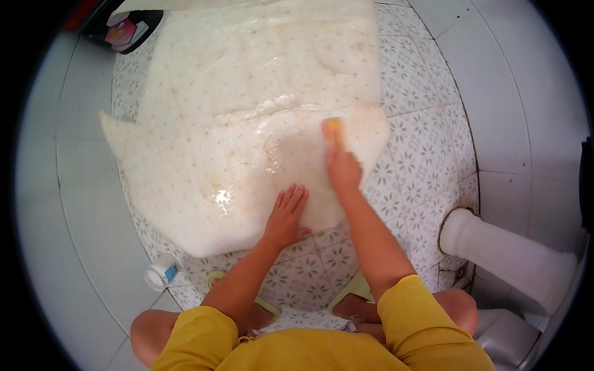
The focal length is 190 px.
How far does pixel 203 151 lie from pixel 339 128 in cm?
35.0

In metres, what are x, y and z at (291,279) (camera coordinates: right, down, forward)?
(-0.046, 0.291, 0.536)

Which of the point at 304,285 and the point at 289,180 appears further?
the point at 304,285

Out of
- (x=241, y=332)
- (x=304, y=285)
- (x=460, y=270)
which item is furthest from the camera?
(x=460, y=270)

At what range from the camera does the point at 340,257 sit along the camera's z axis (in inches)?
21.43

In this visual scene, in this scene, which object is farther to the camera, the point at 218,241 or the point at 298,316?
the point at 298,316

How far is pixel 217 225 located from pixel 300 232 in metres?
0.219

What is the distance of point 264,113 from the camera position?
434 mm

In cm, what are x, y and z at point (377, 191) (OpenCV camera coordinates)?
(21.0, 1.8, 53.2)

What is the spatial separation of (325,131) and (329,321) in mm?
661

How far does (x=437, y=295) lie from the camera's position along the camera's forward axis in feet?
0.809

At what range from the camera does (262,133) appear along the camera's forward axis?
1.461ft

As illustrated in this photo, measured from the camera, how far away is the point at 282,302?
0.546 meters

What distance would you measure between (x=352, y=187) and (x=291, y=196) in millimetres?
158

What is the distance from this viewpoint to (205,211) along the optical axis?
1.462 feet

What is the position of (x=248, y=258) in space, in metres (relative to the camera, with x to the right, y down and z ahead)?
(-0.116, 0.146, 0.348)

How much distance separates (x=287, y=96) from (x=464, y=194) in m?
0.767

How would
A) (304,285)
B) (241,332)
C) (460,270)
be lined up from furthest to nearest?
(460,270) > (304,285) > (241,332)

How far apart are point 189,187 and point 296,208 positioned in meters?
0.294

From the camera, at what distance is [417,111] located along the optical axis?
0.525m

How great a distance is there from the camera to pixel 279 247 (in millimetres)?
403

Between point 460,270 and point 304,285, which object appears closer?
point 304,285

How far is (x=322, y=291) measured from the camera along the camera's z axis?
1.814 feet
